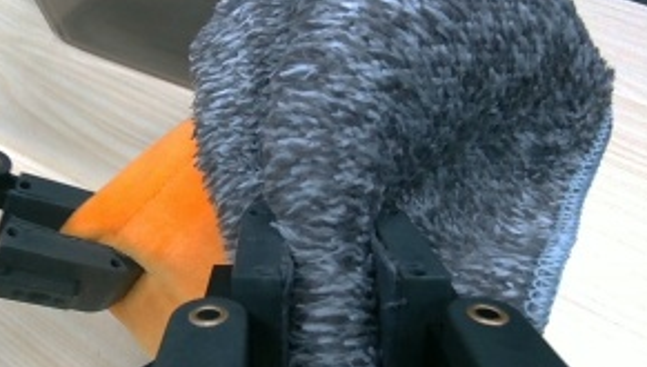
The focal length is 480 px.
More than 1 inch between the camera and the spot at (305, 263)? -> yes
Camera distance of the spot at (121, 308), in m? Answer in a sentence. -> The spot at (121, 308) sits 0.145 metres from the camera.
